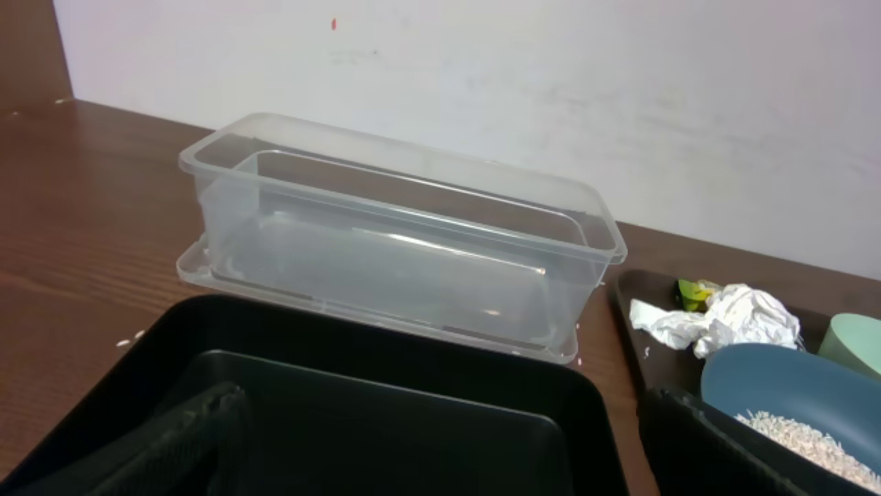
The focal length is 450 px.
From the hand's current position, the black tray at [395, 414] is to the left.
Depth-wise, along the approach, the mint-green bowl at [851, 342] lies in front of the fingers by 9 in.
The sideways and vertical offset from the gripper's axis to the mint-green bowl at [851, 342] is 13 in to the right and 6 in down.
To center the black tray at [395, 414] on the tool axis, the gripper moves 1 in to the left and 6 in down.
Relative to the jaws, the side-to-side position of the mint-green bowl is 13 in to the right.
